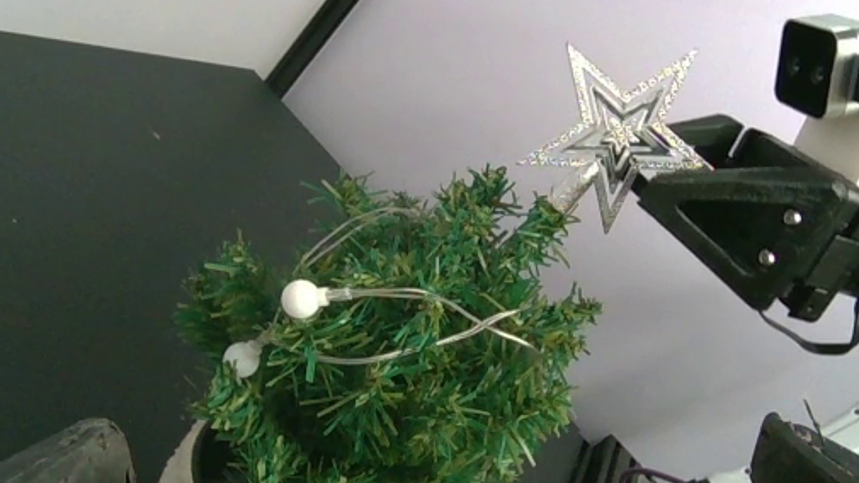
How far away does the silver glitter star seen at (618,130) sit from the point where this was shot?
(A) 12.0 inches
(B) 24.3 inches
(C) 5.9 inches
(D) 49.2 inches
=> A
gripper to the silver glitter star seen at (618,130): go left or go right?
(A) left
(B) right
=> B
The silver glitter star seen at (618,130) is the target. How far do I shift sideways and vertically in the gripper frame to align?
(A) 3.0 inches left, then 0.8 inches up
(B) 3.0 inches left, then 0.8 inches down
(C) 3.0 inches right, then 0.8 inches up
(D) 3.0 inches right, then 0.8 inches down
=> D
